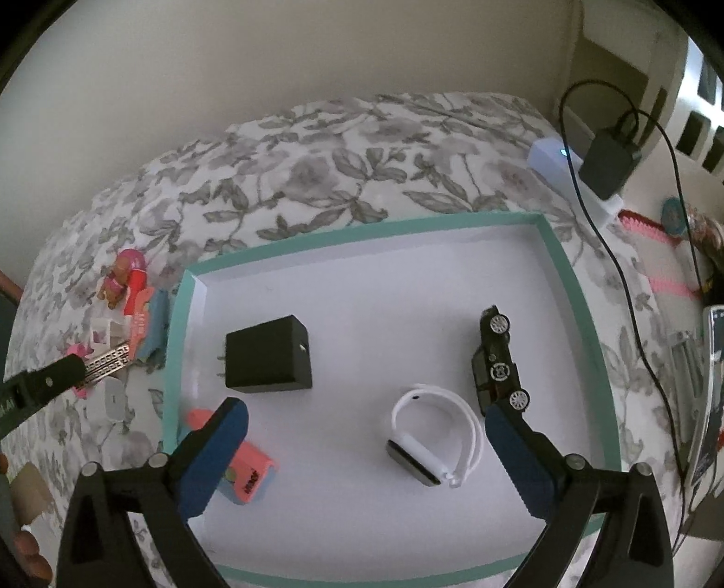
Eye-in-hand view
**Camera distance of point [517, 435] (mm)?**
I'd estimate 74 mm.

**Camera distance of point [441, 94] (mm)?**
I'd estimate 350 mm.

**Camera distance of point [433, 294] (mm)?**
I'd estimate 196 mm.

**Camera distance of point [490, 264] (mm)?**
I'd estimate 201 mm.

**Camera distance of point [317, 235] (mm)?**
I'd estimate 200 mm.

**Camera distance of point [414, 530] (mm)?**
I'd estimate 126 mm.

